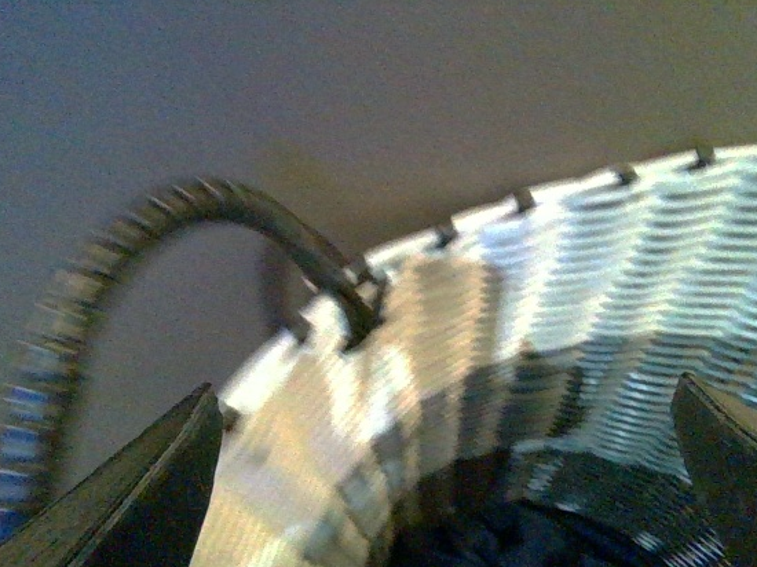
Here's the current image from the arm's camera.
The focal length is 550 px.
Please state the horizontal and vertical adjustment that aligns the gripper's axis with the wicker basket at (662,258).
Right: 11.9 cm and down: 5.2 cm
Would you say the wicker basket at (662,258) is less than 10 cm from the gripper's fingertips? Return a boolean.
False
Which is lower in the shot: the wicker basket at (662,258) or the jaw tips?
The jaw tips
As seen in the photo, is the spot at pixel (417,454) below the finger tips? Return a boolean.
True
